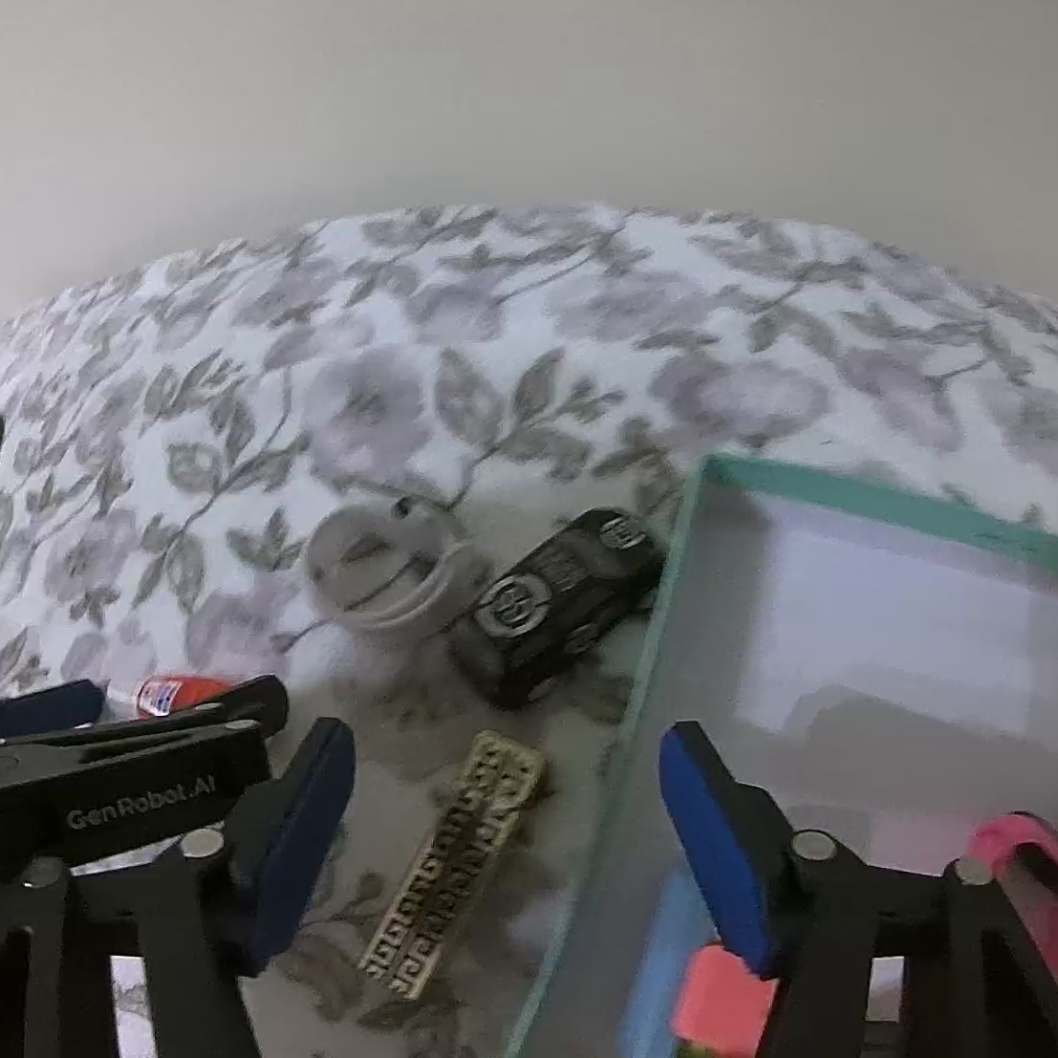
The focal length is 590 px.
How long is the black patterned case, as best you can tell? Give it in millimetres. Digits only.
Answer:
74
Looking at the black patterned case, how wide is it? Give it in millimetres. Digits only.
Answer:
34
Tell me the distance between the black patterned case near x=559, y=607 and the gold patterned bar near x=457, y=865. Give it in millimetres. Digits only.
Answer:
76
From where this photo was taken, how far away is the teal-rimmed box? Give it in millimetres. Digits only.
Answer:
153
Camera distance of the black patterned case? Give it in millimetres. Digits only.
Answer:
162
the depth at the gold patterned bar? Give it in millimetres. Digits only.
Answer:
144
